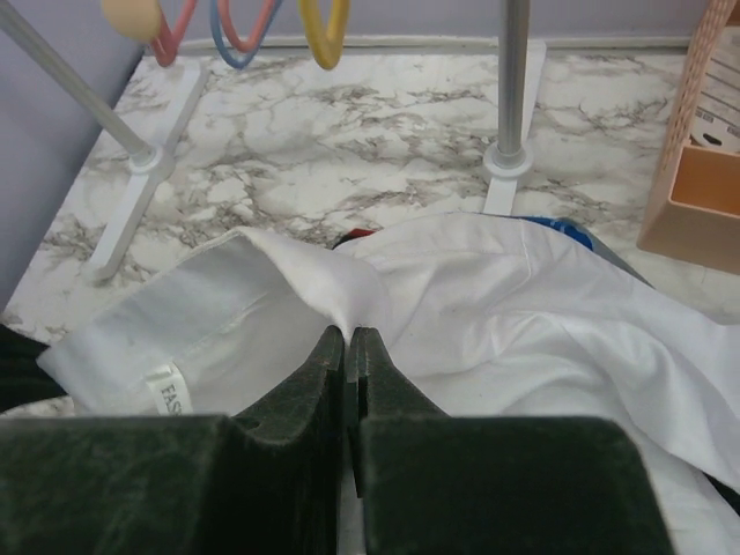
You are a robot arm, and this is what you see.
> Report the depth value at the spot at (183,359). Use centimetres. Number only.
20.2
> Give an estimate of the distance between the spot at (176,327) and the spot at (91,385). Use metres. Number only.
0.047
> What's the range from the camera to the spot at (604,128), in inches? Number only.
20.9
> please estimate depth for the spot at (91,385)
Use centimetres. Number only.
20.0
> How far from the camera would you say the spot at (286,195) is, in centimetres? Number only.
58.6
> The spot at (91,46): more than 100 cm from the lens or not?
no
